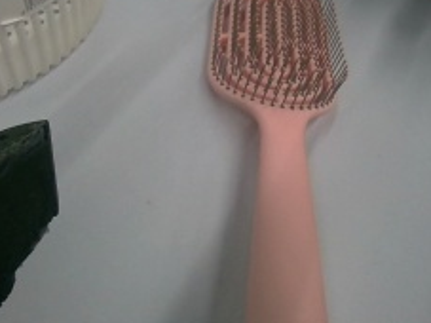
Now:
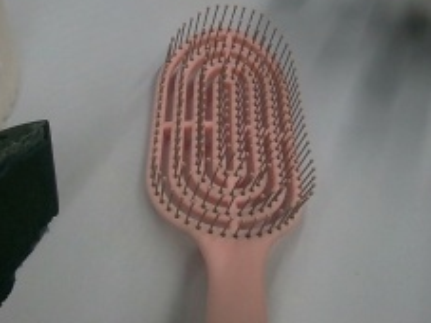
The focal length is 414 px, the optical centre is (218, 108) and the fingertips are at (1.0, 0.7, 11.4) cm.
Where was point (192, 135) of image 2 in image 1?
[246, 43]
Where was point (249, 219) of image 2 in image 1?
[292, 98]
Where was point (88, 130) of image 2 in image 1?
[157, 38]
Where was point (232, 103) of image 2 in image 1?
[278, 22]
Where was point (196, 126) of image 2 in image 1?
[249, 36]
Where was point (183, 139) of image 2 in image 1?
[238, 45]
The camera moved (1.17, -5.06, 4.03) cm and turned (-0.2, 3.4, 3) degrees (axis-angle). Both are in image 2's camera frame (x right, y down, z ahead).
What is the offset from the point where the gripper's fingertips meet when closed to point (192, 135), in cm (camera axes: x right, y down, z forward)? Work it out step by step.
In image 1: (246, 43)
Lens distortion: small
With the camera's turn undone = (246, 43) rotated by (0.2, -3.4, -3) degrees = (218, 41)
Shift in y = 41 - 135 = -94 px
Pixels from centre = 41 - 108 = -67 px
Depth = (focal length * move down - pixels from centre * move ahead) / shift = (414 * (-5.06) - (-67) * 4.03) / (-94) = (-2094.84 - (-270.01)) / (-94) = -1824.83 / (-94) = 19.4 cm
Right of the camera = (x - centre x) * depth / focal length = (192 - 218) * 19.4 / 414 = -1.2 cm
Down from the camera = (y - centre y) * depth / focal length = (135 - 108) * 19.4 / 414 = 1.3 cm
From the fingertips = (right, down, depth) - fingertips = (-1.2, 1.3, 19.4) - (1.0, 0.7, 11.4) = (-2.2, 0.6, 8.0) cm
Is that point where the fingertips would close? no
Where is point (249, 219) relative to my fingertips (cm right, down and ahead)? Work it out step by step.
In image 1: (292, 98)
Lens distortion: small
With the camera's turn undone = (292, 98) rotated by (0.2, -3.4, -3) degrees = (266, 93)
Shift in y = 93 - 219 = -126 px
Pixels from centre = 93 - 108 = -15 px
Depth = (focal length * move down - pixels from centre * move ahead) / shift = (414 * (-5.06) - (-15) * 4.03) / (-126) = (-2094.84 - (-60.45)) / (-126) = -2034.39 / (-126) = 16.1 cm
Right of the camera = (x - centre x) * depth / focal length = (249 - 218) * 16.1 / 414 = 1.2 cm
Down from the camera = (y - centre y) * depth / focal length = (219 - 108) * 16.1 / 414 = 4.3 cm
From the fingertips = (right, down, depth) - fingertips = (1.2, 4.3, 16.1) - (1.0, 0.7, 11.4) = (0.2, 3.6, 4.7) cm
Is that point where the fingertips would close? no
